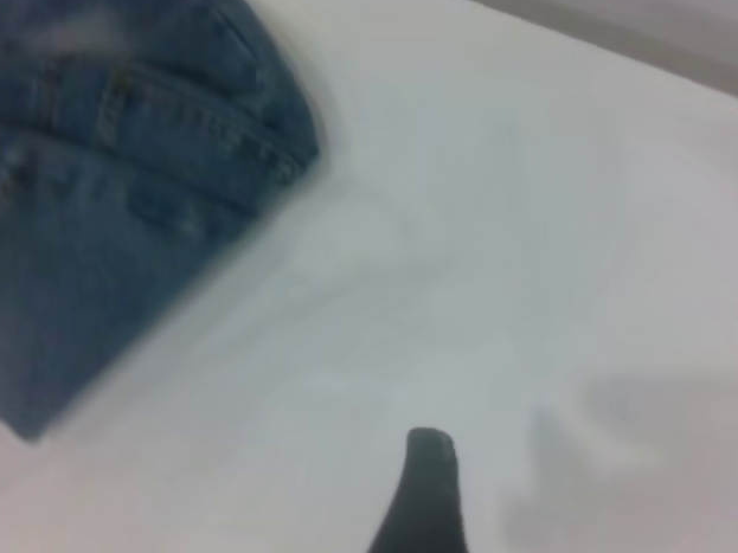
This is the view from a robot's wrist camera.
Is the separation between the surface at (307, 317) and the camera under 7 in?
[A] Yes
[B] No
B
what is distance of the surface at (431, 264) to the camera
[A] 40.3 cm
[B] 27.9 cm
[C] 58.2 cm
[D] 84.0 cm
A
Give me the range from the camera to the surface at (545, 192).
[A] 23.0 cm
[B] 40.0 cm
B
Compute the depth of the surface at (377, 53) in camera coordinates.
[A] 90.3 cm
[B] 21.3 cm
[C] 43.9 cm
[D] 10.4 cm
C
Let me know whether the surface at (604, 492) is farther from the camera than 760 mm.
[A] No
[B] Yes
A
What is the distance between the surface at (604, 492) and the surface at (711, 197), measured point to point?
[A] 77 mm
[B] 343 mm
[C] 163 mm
C
